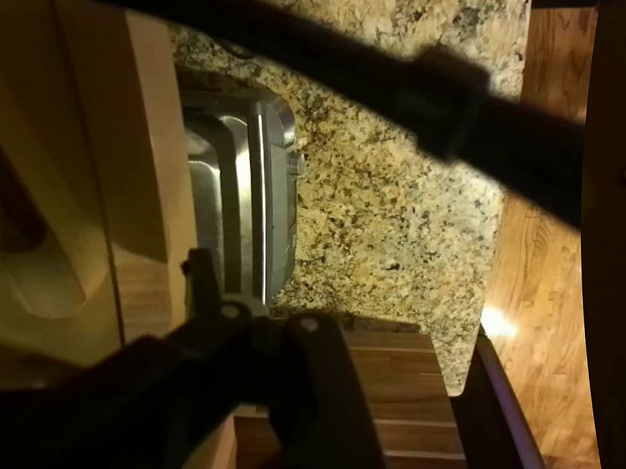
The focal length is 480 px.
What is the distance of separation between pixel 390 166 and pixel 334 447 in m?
0.547

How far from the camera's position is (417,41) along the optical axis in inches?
24.62

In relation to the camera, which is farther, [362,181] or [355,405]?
[362,181]

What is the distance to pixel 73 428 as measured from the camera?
8.4cm

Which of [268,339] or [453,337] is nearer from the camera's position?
[268,339]

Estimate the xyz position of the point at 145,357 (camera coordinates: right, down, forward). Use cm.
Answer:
(-3.5, 2.6, 10.1)

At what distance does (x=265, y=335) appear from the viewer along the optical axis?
0.374ft

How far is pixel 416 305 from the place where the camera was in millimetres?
680

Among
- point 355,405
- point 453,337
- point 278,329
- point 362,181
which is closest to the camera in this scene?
point 355,405

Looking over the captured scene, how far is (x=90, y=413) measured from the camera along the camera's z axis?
0.085 meters

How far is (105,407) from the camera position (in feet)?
0.285

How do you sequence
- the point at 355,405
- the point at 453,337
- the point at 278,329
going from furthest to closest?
the point at 453,337
the point at 278,329
the point at 355,405

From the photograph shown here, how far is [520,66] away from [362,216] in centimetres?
27.6

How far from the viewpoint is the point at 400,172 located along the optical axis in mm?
604

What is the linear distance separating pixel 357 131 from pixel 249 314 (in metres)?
0.506

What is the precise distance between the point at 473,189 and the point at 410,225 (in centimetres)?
9.3

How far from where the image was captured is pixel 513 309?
5.047 feet

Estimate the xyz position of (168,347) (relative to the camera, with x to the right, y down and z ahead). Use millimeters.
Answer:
(-32, 25, 106)

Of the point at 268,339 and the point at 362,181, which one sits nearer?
the point at 268,339

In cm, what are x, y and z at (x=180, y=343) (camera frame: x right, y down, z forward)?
(-3.1, 2.6, 11.3)

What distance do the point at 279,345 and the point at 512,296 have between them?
5.158 feet

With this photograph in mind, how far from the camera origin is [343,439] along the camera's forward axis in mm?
79

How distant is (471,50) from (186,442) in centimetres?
61.9
